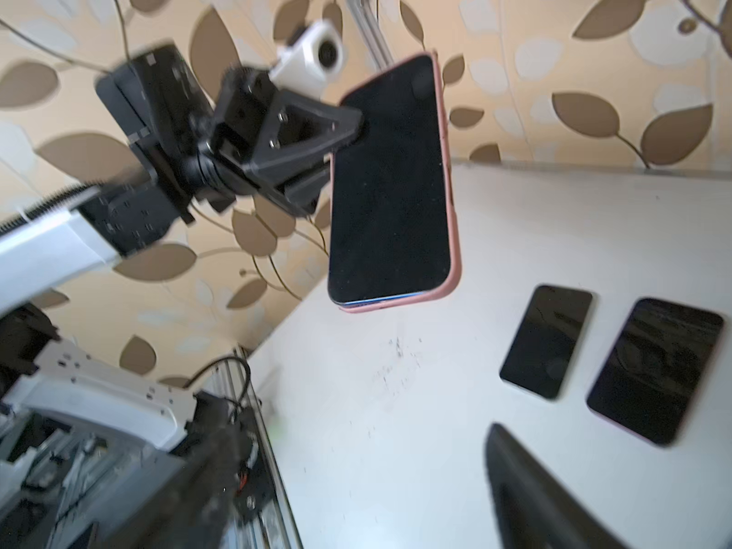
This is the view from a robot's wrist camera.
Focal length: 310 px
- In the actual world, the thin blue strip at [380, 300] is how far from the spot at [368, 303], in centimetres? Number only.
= 0.7
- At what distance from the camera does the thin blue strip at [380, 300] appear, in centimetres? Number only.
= 15.5
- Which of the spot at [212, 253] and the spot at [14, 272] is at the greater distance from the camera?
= spot at [212, 253]
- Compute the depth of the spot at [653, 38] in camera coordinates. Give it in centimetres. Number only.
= 39.0
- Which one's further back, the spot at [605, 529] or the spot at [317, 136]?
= spot at [317, 136]
